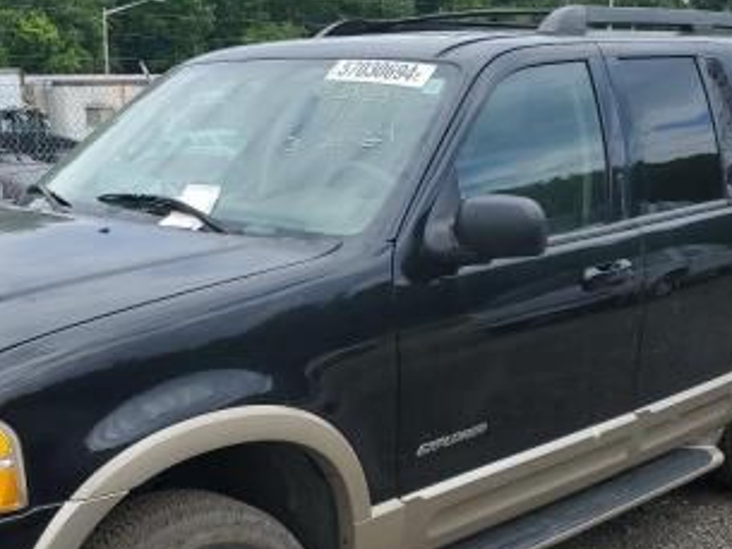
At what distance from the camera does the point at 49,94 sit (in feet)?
120

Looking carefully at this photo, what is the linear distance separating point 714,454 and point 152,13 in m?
72.6

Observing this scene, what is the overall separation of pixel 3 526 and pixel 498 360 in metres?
1.70

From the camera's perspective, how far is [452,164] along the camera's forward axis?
12.7 ft

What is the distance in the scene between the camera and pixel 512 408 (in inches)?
159

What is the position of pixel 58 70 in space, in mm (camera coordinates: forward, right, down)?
(63048, -14721, -9742)

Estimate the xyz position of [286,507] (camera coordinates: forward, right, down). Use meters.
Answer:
(3.54, -0.22, 0.64)

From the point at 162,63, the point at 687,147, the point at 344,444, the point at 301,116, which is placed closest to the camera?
the point at 344,444

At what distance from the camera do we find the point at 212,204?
3964mm

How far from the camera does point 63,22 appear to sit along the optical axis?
69.7 metres

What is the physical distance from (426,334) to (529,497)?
82 cm

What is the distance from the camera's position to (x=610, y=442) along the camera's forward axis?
178 inches

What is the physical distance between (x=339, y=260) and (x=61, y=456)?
102cm

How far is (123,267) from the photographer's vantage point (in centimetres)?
341

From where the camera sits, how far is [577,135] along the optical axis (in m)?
4.44

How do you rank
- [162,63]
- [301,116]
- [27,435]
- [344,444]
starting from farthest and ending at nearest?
[162,63] > [301,116] > [344,444] > [27,435]

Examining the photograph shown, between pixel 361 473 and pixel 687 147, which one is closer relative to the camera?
pixel 361 473

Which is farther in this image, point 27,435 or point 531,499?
point 531,499

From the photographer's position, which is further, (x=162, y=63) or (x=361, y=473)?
(x=162, y=63)

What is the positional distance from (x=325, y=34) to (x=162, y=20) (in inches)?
2823

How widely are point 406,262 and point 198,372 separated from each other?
78 centimetres

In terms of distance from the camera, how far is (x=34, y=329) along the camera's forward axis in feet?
9.76

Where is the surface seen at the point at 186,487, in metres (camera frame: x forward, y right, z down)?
(3.32, -0.46, 0.55)
